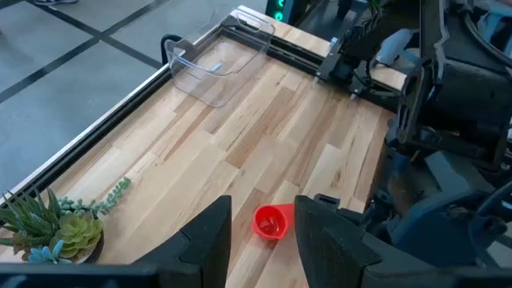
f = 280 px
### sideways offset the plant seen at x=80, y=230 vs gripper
Left by 24.0 centimetres

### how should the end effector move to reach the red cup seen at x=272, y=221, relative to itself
Right by 4.6 centimetres, down by 22.7 centimetres, forward by 35.0 centimetres

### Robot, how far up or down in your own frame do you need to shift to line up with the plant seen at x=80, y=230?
Down by 17.6 centimetres

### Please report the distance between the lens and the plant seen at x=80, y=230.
~40.0 centimetres

